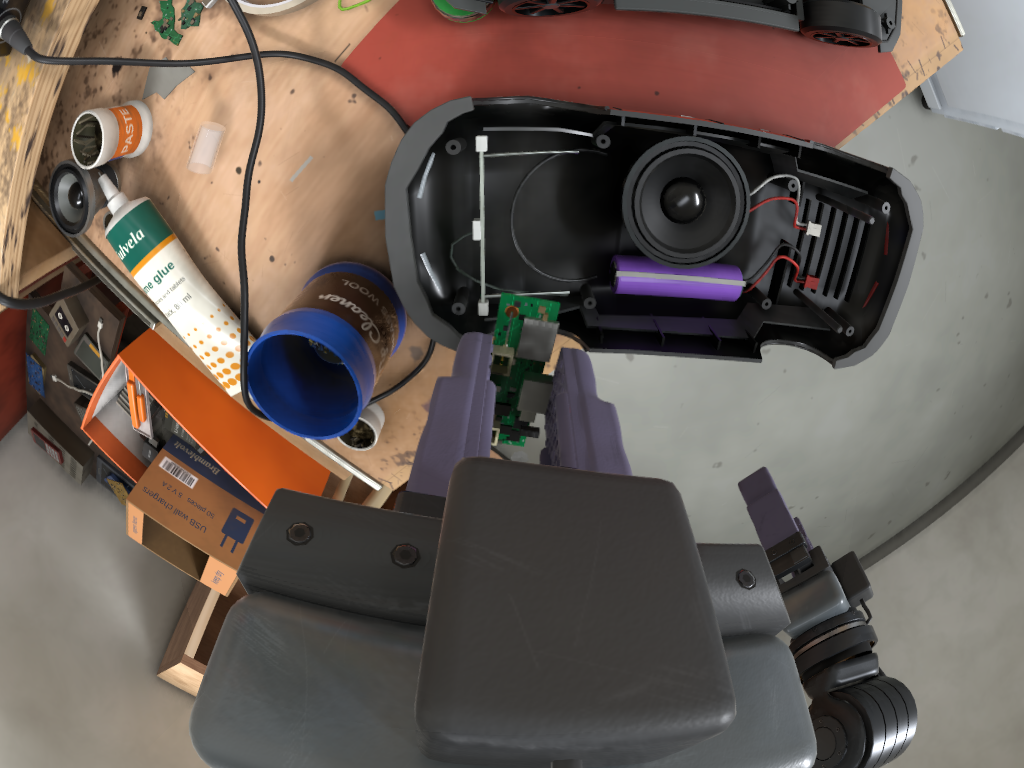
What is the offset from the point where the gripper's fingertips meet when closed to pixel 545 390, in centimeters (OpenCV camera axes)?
(0.9, 0.6, -0.5)

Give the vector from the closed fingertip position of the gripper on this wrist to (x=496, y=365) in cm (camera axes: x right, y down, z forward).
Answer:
(-0.8, -0.3, -0.4)

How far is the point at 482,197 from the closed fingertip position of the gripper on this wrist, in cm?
6.8

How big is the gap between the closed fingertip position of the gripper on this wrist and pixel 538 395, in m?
0.011

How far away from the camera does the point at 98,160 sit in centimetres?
13.6

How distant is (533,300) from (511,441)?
6.0 centimetres

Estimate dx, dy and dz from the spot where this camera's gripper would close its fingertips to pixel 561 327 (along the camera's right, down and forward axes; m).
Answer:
(0.020, -0.022, 0.044)

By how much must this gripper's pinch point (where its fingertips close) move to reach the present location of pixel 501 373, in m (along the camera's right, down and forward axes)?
(-0.006, 0.000, -0.007)

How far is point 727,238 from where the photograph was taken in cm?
17.0

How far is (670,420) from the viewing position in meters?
1.131

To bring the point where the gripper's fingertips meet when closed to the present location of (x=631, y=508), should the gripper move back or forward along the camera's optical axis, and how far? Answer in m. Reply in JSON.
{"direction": "back", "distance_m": 0.106}

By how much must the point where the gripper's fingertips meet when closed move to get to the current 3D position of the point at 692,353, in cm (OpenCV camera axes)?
(7.7, -1.0, 2.7)

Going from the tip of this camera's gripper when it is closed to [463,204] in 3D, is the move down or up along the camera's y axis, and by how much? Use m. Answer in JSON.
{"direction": "up", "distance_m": 0.071}

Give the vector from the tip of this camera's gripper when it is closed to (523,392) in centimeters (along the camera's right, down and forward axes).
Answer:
(0.1, 0.7, -0.4)

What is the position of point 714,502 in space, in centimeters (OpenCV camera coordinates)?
(66.1, 38.7, 132.3)

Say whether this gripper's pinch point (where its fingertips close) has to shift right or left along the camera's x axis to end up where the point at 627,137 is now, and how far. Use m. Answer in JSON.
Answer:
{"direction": "right", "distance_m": 0.048}

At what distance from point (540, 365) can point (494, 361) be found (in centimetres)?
1.6

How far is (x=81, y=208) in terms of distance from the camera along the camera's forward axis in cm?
15.6

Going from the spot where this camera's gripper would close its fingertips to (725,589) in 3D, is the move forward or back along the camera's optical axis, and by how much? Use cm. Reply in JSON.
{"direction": "back", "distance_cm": 9.1}

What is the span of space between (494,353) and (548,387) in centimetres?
2.2
